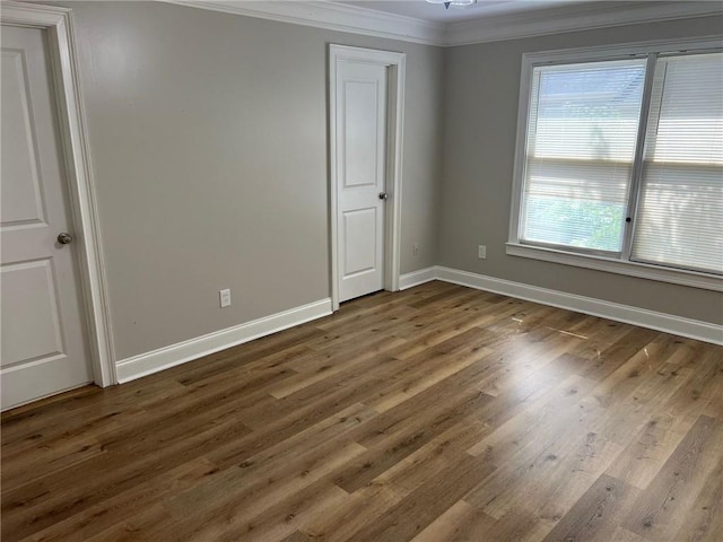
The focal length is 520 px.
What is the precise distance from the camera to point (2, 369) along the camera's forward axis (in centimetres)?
281

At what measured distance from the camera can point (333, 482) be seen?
7.53ft

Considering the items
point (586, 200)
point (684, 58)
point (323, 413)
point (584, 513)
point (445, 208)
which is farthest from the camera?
point (445, 208)

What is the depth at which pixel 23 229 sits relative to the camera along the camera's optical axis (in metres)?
2.76

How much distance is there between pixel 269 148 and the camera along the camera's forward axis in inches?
144

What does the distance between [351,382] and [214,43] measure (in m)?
2.28

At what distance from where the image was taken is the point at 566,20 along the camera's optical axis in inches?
159

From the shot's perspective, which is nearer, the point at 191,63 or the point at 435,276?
the point at 191,63

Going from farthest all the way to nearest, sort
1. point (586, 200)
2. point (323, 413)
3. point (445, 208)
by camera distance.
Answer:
1. point (445, 208)
2. point (586, 200)
3. point (323, 413)

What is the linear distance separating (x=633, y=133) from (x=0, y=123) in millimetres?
4081

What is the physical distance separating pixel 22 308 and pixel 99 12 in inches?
64.7

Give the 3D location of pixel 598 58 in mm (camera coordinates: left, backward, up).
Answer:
(-1816, -3982, 1634)

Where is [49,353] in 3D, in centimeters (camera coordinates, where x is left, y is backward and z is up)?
(177, -295, -47)

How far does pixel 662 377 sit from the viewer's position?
3260 mm

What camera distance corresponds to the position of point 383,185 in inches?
187

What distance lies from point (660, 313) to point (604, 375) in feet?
3.55

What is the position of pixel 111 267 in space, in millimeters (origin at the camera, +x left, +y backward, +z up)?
(1460, -3027, 23)

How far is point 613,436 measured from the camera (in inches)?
104

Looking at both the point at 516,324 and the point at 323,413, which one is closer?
the point at 323,413

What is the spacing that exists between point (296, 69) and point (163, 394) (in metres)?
2.38

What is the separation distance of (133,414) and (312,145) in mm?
2245

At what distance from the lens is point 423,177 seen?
16.5 feet

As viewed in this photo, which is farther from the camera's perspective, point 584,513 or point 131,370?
point 131,370
